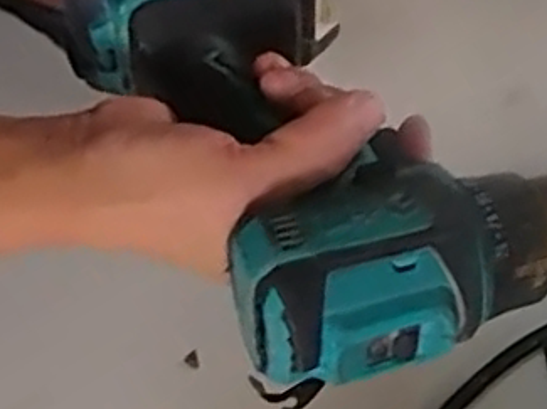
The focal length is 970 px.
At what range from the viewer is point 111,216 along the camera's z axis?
0.32 metres

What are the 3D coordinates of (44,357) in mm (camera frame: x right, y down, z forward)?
(-106, 71, 459)

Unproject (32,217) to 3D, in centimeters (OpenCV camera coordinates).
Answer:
(-7.7, 0.5, 32.2)

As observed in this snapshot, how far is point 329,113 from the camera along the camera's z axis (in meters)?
0.33

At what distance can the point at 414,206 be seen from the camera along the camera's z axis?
0.29m

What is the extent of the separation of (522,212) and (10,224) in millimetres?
165

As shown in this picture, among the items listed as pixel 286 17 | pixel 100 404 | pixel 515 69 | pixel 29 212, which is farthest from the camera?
pixel 515 69

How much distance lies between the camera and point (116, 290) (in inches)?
18.34

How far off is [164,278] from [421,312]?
20.4 centimetres

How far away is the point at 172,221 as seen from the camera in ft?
1.05

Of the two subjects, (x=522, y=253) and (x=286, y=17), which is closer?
(x=522, y=253)

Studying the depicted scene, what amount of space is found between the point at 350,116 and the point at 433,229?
0.184ft

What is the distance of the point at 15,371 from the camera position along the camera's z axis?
457 mm

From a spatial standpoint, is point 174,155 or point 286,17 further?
point 286,17

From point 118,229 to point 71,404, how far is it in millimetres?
157

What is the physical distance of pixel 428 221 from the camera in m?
0.29

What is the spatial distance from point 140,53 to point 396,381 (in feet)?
0.59

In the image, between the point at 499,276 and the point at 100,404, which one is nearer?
the point at 499,276

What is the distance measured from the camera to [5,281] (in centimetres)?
46.9

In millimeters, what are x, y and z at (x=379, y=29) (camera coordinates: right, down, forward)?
(58, -96, 534)

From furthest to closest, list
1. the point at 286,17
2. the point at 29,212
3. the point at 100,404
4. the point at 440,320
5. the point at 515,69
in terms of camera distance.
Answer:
the point at 515,69 > the point at 100,404 > the point at 286,17 > the point at 29,212 > the point at 440,320

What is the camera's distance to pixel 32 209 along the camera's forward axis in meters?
0.32

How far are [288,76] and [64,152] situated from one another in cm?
8.4
